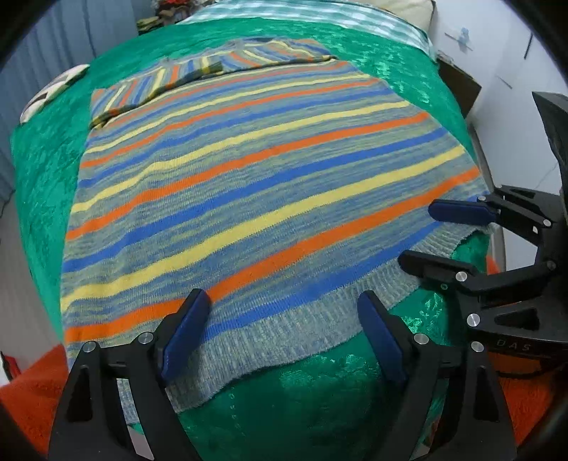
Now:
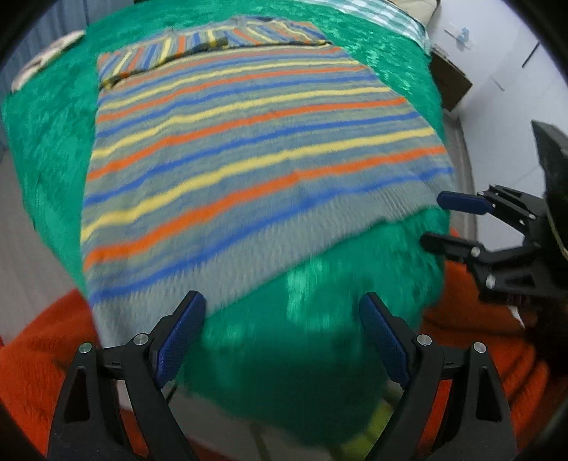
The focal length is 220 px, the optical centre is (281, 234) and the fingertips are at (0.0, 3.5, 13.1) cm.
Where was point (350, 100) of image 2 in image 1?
[365, 121]
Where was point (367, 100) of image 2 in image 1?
[385, 120]
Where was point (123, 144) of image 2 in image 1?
[103, 196]
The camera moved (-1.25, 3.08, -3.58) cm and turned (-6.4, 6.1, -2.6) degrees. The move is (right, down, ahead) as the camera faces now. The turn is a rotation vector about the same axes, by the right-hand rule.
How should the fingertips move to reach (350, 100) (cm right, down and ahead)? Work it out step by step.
Same point in image 1: (365, 121)
Lens distortion: too large to triangulate
Depth ~ 20.6 cm
Right of the camera ~ 7.9 cm
Down from the camera ~ -15.2 cm
Offset = (right, down, depth) - fingertips = (7.9, -15.2, 20.6) - (0.0, 3.5, 13.1) = (7.9, -18.7, 7.5) cm
Is that point where the fingertips would close? no
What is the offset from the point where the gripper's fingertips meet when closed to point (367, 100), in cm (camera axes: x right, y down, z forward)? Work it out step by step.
Same point in image 1: (385, 120)
Lens distortion: too large to triangulate
Depth ~ 20.9 cm
Right of the camera ~ 10.1 cm
Down from the camera ~ -15.7 cm
Offset = (right, down, depth) - fingertips = (10.1, -15.7, 20.9) - (0.0, 3.5, 13.1) = (10.1, -19.2, 7.8) cm
Is that point where the fingertips would close? no
